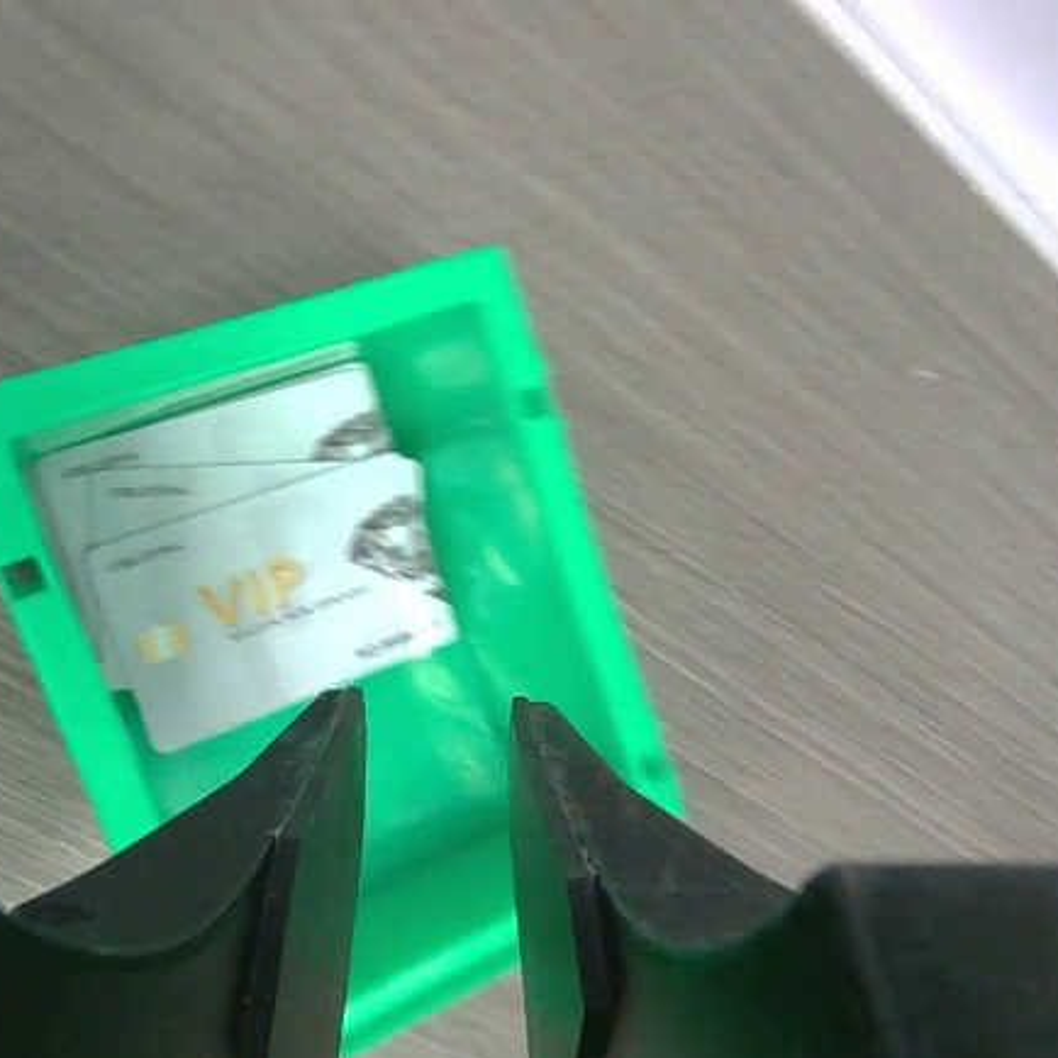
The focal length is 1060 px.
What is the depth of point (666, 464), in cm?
33.5
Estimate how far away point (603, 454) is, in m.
0.327
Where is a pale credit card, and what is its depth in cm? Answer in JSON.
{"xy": [274, 596], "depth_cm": 27.5}
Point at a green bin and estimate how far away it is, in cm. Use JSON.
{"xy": [432, 323], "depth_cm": 23.3}
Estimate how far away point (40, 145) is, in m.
0.262
